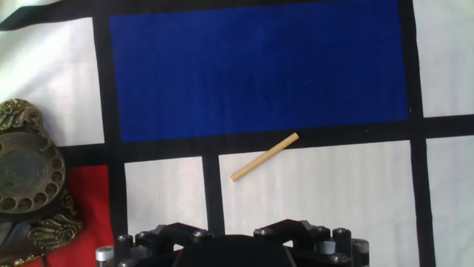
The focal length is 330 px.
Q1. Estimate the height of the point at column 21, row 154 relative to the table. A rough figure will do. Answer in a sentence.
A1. It's 8 cm up.

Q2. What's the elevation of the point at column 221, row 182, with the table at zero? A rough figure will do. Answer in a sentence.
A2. Its height is 0 cm.

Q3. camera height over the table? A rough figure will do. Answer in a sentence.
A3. It's 43 cm up.

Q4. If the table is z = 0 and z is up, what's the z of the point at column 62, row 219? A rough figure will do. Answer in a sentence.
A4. It's 4 cm up.

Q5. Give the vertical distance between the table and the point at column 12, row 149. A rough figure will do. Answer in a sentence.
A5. Its height is 8 cm.

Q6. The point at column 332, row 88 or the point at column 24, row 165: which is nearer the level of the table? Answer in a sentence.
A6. It's the point at column 332, row 88.

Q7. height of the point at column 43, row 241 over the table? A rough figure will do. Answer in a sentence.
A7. It's 5 cm up.

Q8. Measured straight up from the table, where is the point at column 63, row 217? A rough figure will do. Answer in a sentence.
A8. Its height is 4 cm.

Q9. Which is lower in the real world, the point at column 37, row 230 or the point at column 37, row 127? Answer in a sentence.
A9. The point at column 37, row 127 is lower.

